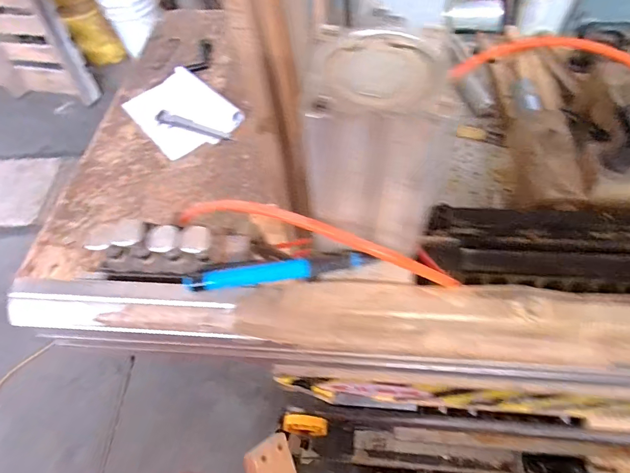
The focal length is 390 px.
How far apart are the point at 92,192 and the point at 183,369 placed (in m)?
0.710

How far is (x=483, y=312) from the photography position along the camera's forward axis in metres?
0.234

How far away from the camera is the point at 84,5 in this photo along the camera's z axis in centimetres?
208.7

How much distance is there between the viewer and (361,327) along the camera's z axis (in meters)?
0.237

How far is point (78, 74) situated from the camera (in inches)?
87.94

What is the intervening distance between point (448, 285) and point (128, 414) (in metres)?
1.416

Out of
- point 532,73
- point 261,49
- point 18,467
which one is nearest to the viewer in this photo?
point 261,49

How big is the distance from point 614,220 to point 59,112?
282.8 cm

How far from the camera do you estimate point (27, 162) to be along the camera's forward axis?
81.57 inches

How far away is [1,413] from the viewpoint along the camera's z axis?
49.14 inches

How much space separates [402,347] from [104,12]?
8.640ft

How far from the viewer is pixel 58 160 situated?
2.095 m

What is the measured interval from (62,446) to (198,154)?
1039 millimetres

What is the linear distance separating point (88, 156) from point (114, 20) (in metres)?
1.616

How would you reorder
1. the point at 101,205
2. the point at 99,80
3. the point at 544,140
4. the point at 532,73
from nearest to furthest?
1. the point at 544,140
2. the point at 532,73
3. the point at 101,205
4. the point at 99,80

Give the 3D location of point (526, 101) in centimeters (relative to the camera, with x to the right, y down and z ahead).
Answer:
(33.6, -21.5, 62.3)

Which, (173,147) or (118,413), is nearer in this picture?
(173,147)

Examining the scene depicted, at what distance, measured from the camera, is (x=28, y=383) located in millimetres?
1305

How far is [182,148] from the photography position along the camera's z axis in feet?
3.595

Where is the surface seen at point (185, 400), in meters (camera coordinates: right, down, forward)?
(-0.451, 0.573, 1.365)

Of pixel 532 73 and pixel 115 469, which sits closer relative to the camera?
pixel 532 73

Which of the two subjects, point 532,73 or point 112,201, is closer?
point 532,73

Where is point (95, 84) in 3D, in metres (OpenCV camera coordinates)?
(-1.305, -0.900, 2.324)
